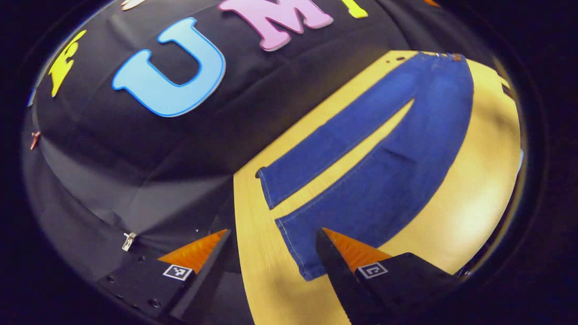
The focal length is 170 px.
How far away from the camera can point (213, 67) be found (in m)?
0.42

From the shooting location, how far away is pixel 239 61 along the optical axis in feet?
1.48

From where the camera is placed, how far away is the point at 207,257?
8.7 centimetres

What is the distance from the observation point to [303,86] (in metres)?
0.60

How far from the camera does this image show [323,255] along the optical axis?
0.376 feet

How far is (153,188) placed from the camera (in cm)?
48.2

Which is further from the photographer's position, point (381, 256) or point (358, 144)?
point (358, 144)

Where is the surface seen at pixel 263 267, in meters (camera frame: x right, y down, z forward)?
(-0.045, 0.242, 0.277)

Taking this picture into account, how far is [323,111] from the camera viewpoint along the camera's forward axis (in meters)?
0.64

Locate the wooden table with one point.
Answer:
(468, 200)

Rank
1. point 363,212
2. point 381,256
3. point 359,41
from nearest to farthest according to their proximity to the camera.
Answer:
point 381,256 → point 363,212 → point 359,41

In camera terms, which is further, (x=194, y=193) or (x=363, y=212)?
(x=194, y=193)

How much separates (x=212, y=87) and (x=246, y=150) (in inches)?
12.21

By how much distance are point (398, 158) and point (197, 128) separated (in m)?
0.61

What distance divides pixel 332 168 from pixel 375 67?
713 millimetres

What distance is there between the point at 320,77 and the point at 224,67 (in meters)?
0.38

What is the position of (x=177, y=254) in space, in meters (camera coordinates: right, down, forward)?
(-0.075, 0.074, 0.081)

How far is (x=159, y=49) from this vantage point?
29.8 cm
